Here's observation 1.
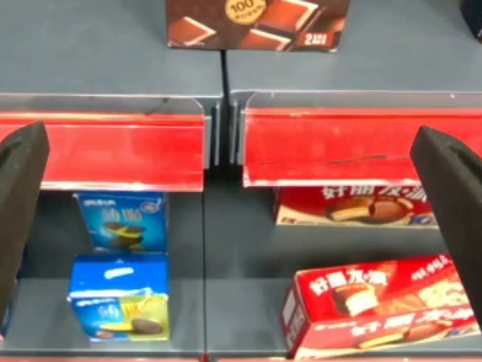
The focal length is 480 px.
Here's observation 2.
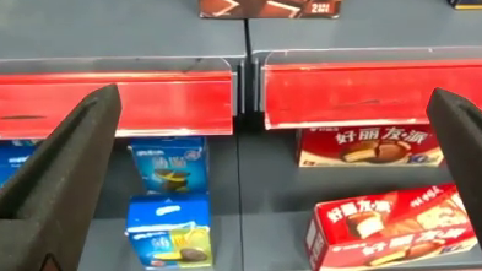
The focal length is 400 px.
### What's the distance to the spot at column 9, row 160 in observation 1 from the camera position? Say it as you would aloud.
Ten centimetres

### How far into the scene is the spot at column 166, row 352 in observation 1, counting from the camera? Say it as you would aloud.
Fifty-three centimetres

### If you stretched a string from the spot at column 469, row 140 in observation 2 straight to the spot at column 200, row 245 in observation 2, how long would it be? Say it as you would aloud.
Forty-two centimetres

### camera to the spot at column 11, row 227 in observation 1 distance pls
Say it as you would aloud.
Nine centimetres

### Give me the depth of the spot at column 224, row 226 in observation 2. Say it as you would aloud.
Fifty-seven centimetres

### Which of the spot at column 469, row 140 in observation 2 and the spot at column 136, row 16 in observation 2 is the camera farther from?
The spot at column 136, row 16 in observation 2

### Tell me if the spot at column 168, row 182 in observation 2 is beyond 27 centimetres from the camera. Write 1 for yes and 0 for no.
1

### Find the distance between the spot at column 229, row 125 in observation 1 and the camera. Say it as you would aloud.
Twenty-two centimetres

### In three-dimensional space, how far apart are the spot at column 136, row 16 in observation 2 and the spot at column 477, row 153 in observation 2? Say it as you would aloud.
Twenty-one centimetres

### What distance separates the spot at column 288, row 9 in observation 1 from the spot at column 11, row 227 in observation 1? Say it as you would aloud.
Seventeen centimetres

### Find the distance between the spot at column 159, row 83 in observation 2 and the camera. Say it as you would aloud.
Twenty-two centimetres

